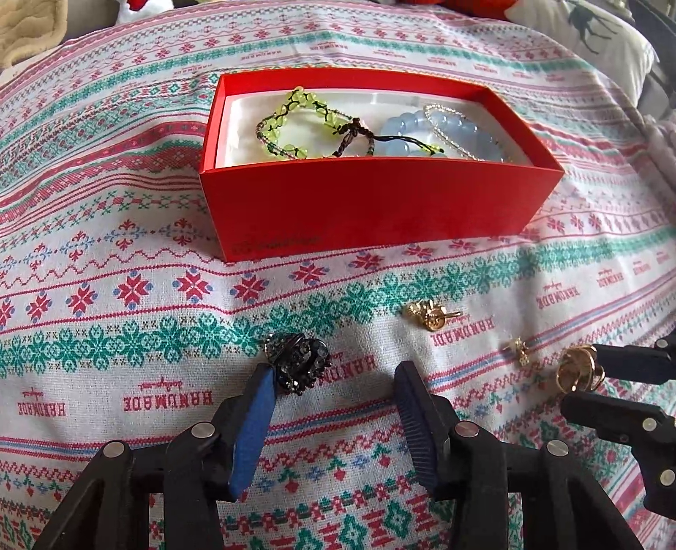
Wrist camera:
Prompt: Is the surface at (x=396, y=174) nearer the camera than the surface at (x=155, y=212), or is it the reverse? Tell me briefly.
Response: The surface at (x=396, y=174), by the look of it.

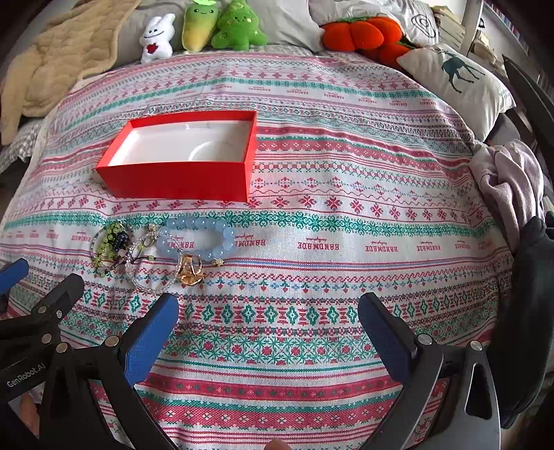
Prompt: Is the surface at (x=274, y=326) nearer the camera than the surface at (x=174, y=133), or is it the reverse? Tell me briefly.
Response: The surface at (x=274, y=326), by the look of it.

